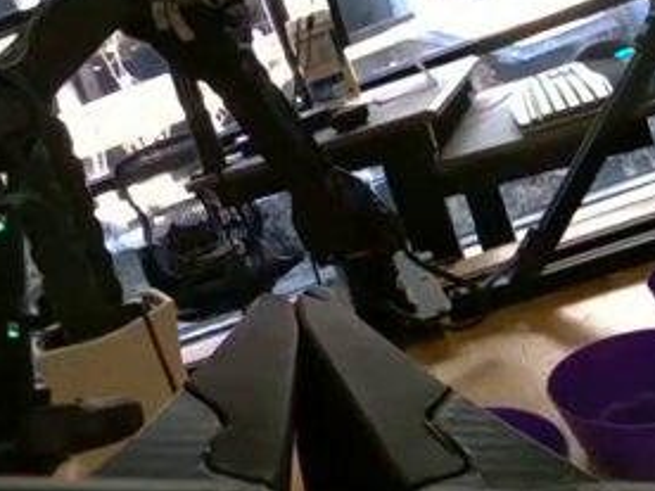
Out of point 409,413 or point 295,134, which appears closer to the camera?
point 409,413

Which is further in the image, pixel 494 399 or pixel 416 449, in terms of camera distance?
pixel 494 399

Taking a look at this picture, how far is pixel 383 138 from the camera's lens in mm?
1182

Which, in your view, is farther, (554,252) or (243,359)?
(554,252)

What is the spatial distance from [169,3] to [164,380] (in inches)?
11.71

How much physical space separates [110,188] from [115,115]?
0.316 m

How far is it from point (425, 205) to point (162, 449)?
3.768 ft

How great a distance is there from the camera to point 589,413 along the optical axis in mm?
547

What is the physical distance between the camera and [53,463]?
41.4cm

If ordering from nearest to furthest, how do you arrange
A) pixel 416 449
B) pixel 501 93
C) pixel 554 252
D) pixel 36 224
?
pixel 416 449
pixel 36 224
pixel 554 252
pixel 501 93

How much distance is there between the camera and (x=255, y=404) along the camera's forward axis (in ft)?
0.233

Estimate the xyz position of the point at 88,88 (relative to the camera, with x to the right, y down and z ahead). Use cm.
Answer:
(-99.6, -65.2, 306.9)

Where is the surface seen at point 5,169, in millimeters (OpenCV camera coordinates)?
(-185, -43, 419)

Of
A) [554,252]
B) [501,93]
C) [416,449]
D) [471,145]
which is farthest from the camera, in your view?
[501,93]

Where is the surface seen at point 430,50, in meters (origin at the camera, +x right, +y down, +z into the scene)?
(0.403, -0.783, 3.114)

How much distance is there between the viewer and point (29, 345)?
0.405 meters

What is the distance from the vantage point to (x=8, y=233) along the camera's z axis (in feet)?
1.290

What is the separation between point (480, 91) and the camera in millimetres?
1597

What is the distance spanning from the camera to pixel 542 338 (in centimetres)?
70.7

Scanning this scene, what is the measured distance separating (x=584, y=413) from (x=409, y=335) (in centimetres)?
26.3

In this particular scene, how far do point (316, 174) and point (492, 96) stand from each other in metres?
0.886

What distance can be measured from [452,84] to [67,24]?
1046 millimetres

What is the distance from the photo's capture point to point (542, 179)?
118.1 cm
